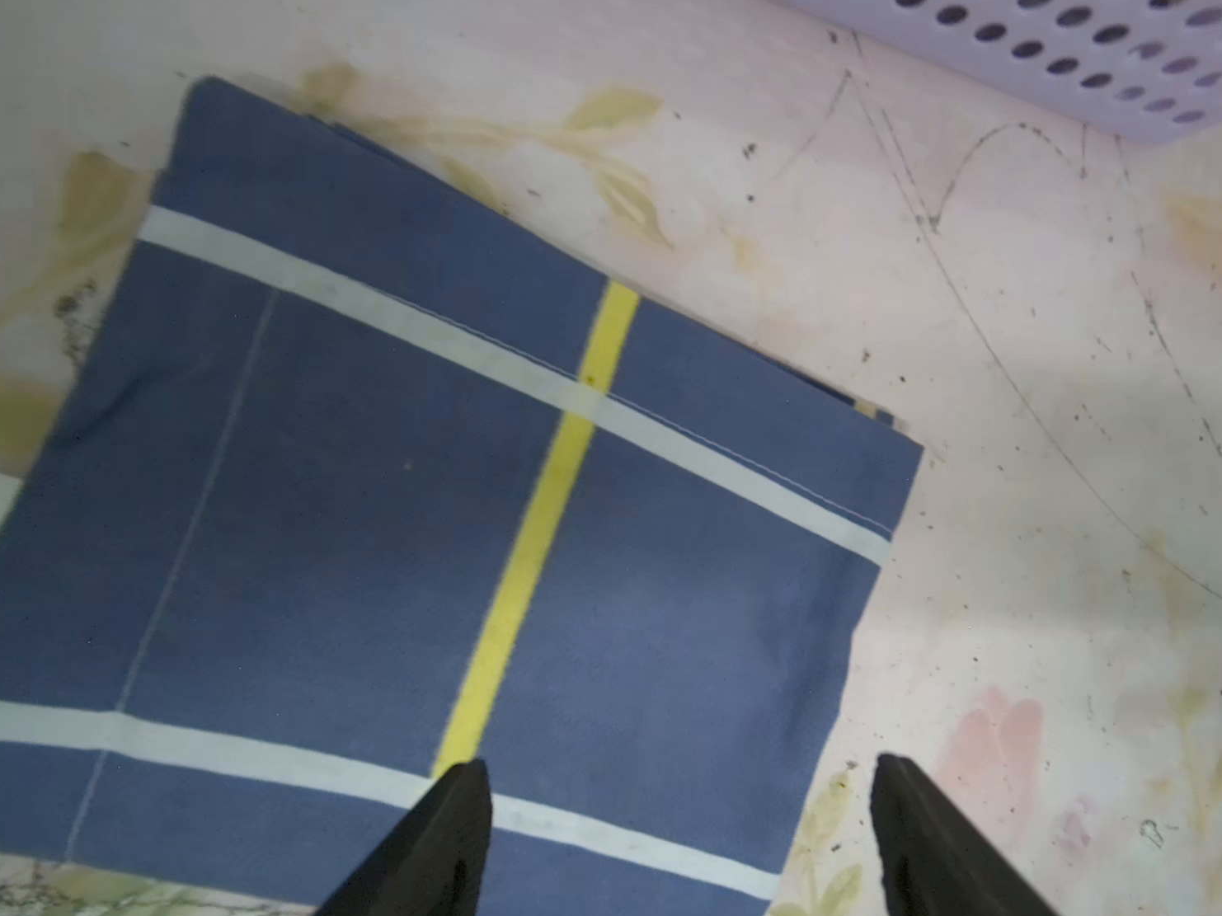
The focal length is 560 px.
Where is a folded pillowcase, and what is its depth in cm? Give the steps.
Location: (381, 526)
Edge pixels: (44, 447), (805, 800)
Size in pixels = sqrt((805 - 44)^2 + (800 - 447)^2) = 839 px
Actual size: about 21.7 cm
Depth = focal length * actual size / size in pixels = 560 * 21.7 / 839 = 14.5 cm
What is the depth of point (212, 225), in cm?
12.9
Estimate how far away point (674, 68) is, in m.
0.161
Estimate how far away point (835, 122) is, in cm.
17.6
